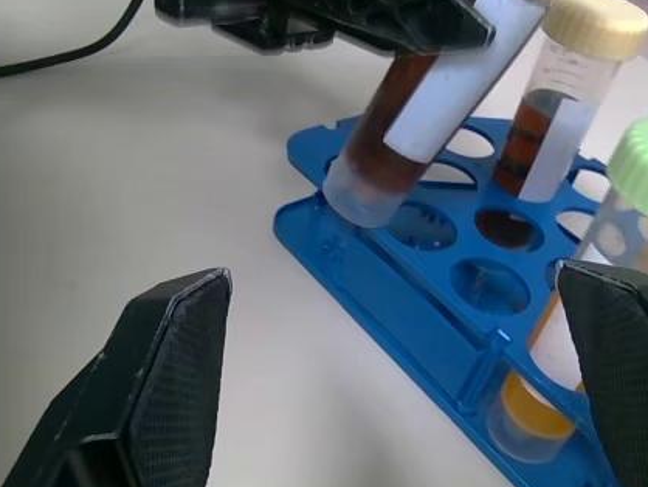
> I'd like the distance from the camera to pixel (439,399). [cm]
20.7
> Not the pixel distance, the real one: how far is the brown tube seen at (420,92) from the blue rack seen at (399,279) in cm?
6.4
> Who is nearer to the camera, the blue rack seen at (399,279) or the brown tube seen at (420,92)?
brown tube
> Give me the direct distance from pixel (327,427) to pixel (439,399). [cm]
4.0
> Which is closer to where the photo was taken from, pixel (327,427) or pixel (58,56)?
pixel (327,427)
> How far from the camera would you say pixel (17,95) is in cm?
30.1
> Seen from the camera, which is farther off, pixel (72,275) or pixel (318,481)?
pixel (72,275)
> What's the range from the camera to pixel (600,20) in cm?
19.5
